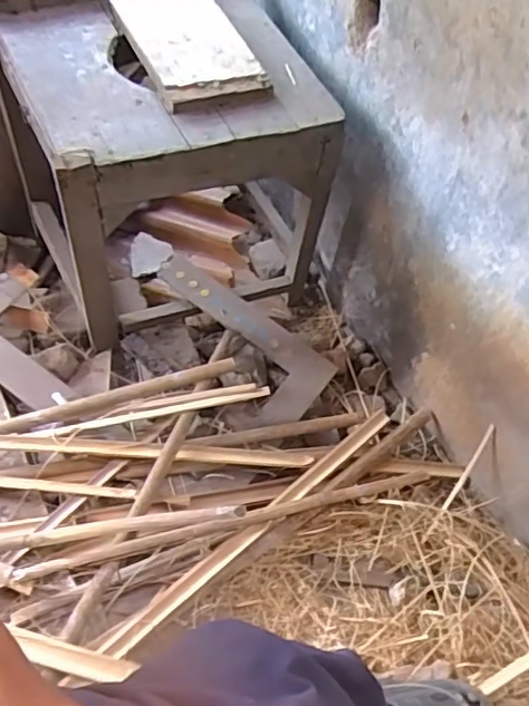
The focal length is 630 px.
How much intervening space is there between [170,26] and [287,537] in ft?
2.590

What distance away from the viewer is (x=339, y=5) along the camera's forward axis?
0.967m

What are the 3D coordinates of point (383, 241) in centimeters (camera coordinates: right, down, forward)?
(20.1, -18.5, 106.6)

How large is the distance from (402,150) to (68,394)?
0.668 m

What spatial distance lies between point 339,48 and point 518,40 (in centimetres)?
35.6

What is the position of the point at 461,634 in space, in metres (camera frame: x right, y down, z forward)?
(0.283, 0.404, 0.851)

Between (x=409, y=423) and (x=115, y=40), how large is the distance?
75.3 cm

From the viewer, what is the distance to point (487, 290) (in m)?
0.871

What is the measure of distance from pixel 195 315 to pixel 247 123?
401 millimetres

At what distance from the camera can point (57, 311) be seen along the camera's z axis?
1205mm

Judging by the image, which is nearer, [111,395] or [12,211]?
[111,395]

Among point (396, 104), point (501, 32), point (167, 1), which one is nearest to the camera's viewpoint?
point (501, 32)

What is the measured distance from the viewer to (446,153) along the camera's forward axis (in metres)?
0.866

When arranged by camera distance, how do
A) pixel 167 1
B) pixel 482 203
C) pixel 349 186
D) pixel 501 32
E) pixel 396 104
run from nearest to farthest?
1. pixel 501 32
2. pixel 482 203
3. pixel 396 104
4. pixel 167 1
5. pixel 349 186

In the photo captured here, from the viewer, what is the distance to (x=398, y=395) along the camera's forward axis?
1.164 m

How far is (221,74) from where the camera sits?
0.939 meters

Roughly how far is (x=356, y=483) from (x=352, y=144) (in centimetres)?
56.8

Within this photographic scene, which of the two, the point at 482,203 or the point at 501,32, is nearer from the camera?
the point at 501,32

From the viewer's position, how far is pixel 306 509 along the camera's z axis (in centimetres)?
96.5

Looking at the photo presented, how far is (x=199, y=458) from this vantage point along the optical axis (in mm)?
999

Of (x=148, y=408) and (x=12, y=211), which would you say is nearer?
(x=148, y=408)

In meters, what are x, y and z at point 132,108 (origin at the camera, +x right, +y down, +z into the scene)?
(-0.179, -0.330, 0.908)

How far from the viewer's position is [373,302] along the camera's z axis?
3.803 ft
